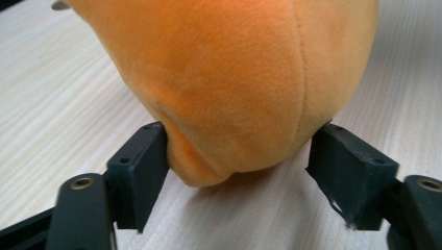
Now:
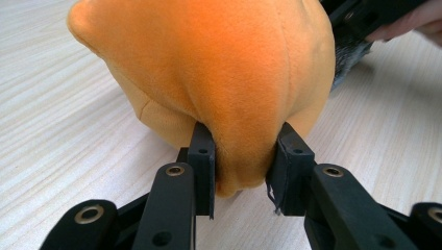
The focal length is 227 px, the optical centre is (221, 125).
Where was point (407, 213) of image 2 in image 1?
out of view
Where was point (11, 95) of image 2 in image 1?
[22, 126]
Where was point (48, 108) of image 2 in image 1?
[60, 131]
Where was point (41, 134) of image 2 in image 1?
[57, 160]
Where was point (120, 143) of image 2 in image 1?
hidden
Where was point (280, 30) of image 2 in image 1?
moved
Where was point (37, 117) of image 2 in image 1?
[50, 143]
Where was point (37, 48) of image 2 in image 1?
[39, 74]
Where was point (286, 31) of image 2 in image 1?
moved
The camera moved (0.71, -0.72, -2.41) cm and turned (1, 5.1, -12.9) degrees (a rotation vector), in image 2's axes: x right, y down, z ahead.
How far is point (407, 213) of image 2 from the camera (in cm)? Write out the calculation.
In image 1: out of view, so can't triangulate
Depth ≈ 14.2 cm
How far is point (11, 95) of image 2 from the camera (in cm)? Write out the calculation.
In image 1: (22, 126)
Lens distortion: small
With the camera's turn undone = (22, 126) rotated by (-1, -5.1, 12.9) degrees = (-11, 79)
Disparity in x = -11 − 11 = -22 px
Pixels from centre = -11 − 221 = -232 px
Depth = (focal length × move right − pixels from centre × move ahead) / disparity = (227 × 0.71 − (-232) × (-2.41)) / (-22) = (161.17 − 559.12) / (-22) = -397.95 / (-22) = 18.1 cm
